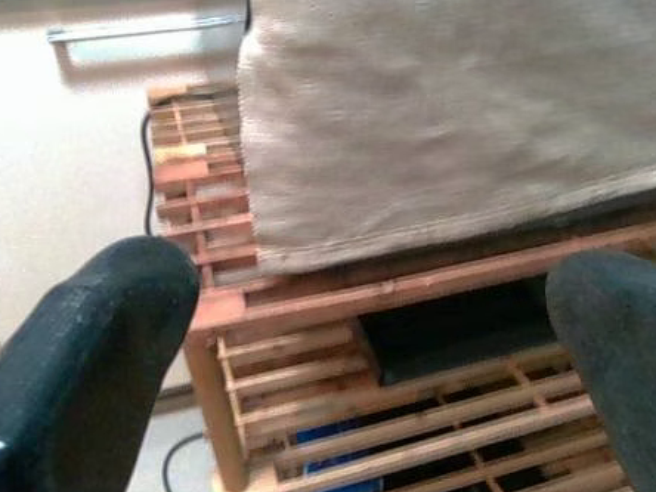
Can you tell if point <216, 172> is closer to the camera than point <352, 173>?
No

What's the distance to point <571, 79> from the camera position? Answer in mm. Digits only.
353

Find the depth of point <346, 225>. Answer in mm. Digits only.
362

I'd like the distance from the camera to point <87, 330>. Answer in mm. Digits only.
69

